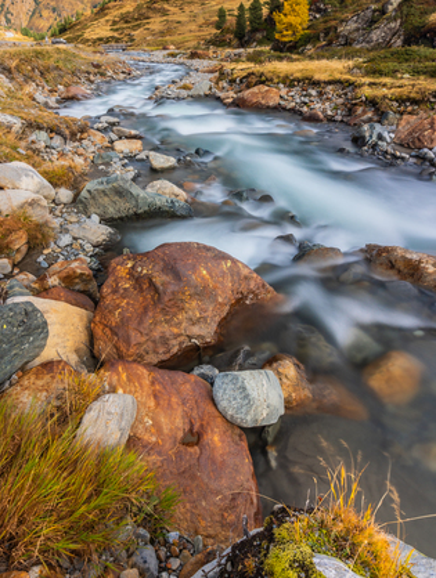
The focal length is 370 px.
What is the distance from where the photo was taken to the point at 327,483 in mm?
4926

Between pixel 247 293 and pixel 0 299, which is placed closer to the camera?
pixel 0 299

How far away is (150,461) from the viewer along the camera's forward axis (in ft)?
12.8

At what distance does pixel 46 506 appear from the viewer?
2.57 metres

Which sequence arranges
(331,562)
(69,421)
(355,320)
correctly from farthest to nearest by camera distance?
1. (355,320)
2. (69,421)
3. (331,562)

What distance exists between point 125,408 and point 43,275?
141 inches

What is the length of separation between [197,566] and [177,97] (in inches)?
1107

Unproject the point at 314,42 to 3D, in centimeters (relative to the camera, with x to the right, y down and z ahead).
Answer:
(1212, -3094, 4263)

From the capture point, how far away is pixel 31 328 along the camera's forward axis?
4122 mm

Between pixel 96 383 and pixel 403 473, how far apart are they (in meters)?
4.11

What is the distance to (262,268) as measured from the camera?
8.82m

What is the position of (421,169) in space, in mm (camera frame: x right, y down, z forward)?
(7937, -4752, 14225)

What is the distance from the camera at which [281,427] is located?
5.37 meters

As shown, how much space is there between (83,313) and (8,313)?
5.29 feet

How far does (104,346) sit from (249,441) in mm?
2318

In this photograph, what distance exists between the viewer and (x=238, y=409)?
4726 millimetres

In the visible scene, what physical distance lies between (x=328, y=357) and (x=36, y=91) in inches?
914

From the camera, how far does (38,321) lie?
13.8 ft

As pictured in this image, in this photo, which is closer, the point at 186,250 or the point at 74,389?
the point at 74,389

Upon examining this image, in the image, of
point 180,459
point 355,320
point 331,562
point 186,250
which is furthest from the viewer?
point 355,320

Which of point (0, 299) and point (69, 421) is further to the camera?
point (0, 299)

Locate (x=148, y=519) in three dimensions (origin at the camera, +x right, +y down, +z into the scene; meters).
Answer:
(-0.62, 1.99, 3.47)

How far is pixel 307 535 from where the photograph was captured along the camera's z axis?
8.85 feet
